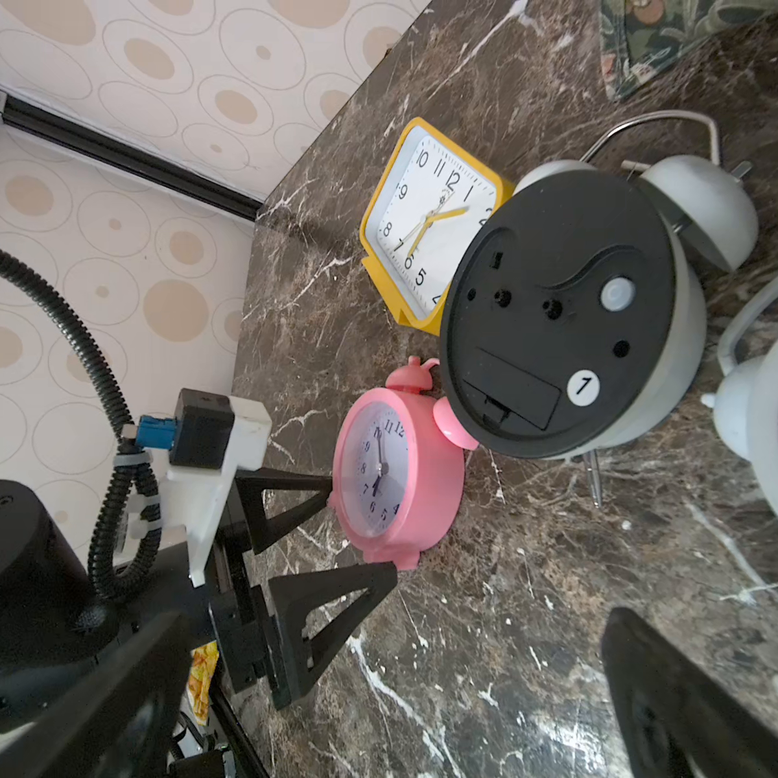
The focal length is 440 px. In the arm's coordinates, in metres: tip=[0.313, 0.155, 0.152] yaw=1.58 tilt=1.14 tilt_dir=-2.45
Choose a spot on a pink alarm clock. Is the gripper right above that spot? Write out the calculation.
Pink alarm clock: at (399, 468)
Spot straight below the gripper: (682, 594)
Offset right in the picture ≈ -0.153 m
Offset up in the picture ≈ 0.062 m
Picture right, in the arm's axes = (cos(yaw), sin(yaw)) = (cos(1.58), sin(1.58)) = (-0.009, 1.000)
Picture up, in the arm's axes = (-sin(yaw), cos(yaw)) = (-1.000, -0.009)
Move = offset right · picture right + offset up · picture up = -0.153 · (-0.009, 1.000) + 0.062 · (-1.000, -0.009) = (-0.061, -0.154) m
New position = tip + move = (0.313, 0.155) + (-0.061, -0.154) = (0.252, 0.001) m
Length of the move = √((-0.061)² + (-0.154)²) = 0.166 m
Lined up (within 0.02 m)? 0.166 ≥ 0.02, so no
